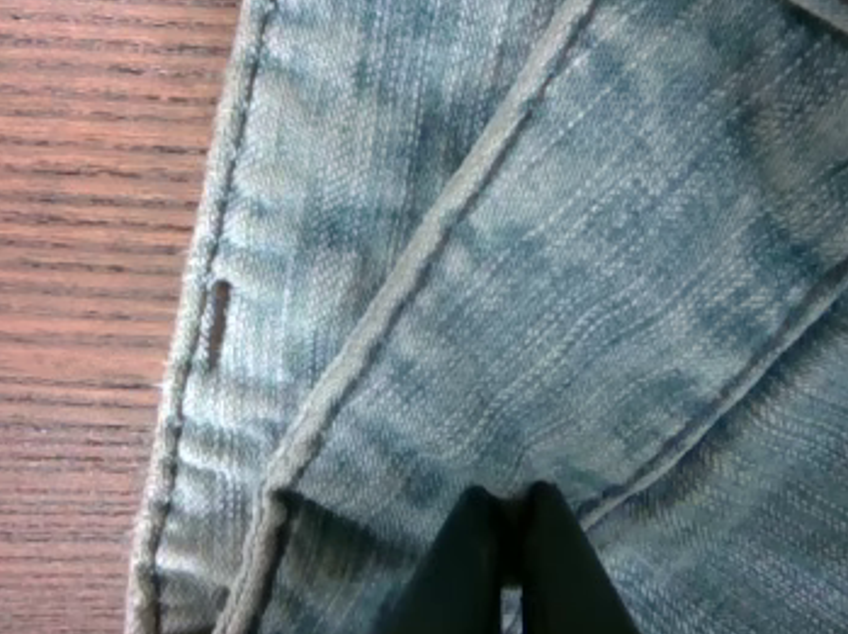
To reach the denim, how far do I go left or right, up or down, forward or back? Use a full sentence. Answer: Relative to the jaws and in their own frame, the denim is 0.5 in right, 2.2 in up and 0.2 in forward.
